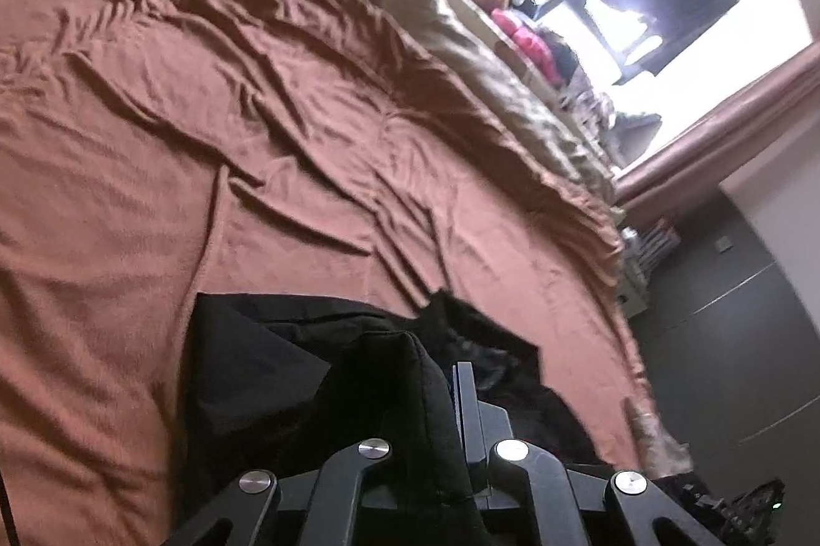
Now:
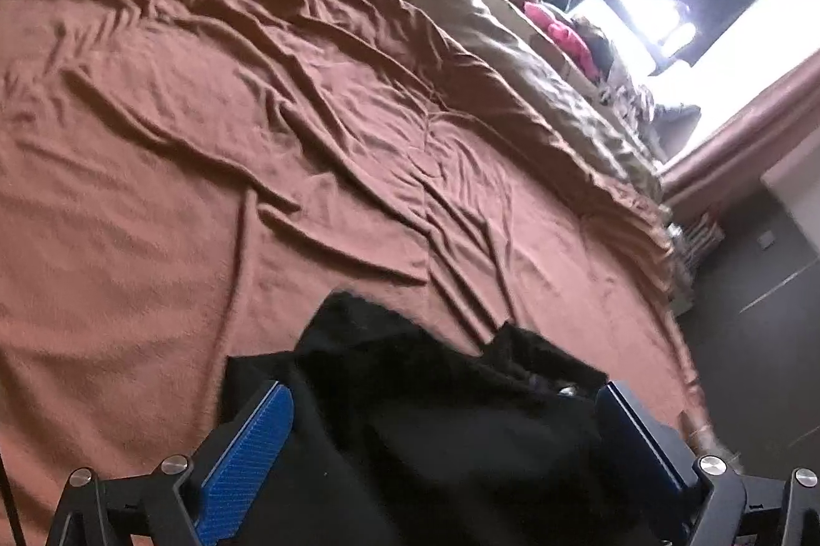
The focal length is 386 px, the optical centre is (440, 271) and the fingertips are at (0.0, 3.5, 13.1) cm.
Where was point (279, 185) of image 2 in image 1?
[248, 164]
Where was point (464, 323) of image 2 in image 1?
[402, 290]
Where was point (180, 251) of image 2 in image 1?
[164, 210]
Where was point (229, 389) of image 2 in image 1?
[198, 317]
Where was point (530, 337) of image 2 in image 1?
[464, 306]
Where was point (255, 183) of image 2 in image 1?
[228, 160]
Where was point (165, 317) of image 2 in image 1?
[150, 259]
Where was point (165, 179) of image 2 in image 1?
[154, 152]
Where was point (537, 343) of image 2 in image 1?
[471, 313]
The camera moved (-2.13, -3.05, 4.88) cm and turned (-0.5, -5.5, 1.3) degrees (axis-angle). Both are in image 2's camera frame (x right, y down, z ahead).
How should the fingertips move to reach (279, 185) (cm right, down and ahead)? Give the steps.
Same point in image 1: (248, 164)
Lens distortion: too large to triangulate
Depth by eye ≈ 28.5 cm
Right of the camera ≈ -12.9 cm
Down from the camera ≈ -7.0 cm
From the fingertips = (right, down, depth) - fingertips = (-12.9, -7.0, 28.5) - (0.0, 3.5, 13.1) = (-12.9, -10.5, 15.4) cm
Would the fingertips close on that exact spot? no
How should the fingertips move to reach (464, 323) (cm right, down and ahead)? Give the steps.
Same point in image 1: (402, 290)
Lens distortion: small
With the camera's turn undone = (402, 290) rotated by (0.5, 5.5, -1.3) degrees = (440, 287)
Parallax in y = 287 - 323 = -36 px
Pixels from centre = 287 - 271 = 16 px
Depth = (focal length × move down - pixels from centre × move ahead) / parallax = (386 × (-3.05) - 16 × 4.88) / (-36) = (-1177.3 - 78.08) / (-36) = -1255.38 / (-36) = 34.9 cm
Right of the camera = (x - centre x) × depth / focal length = (464 - 440) × 34.9 / 386 = 2.2 cm
Down from the camera = (y - centre y) × depth / focal length = (323 - 271) × 34.9 / 386 = 4.7 cm
From the fingertips = (right, down, depth) - fingertips = (2.2, 4.7, 34.9) - (0.0, 3.5, 13.1) = (2.2, 1.2, 21.8) cm
Would the fingertips close on that exact spot? no
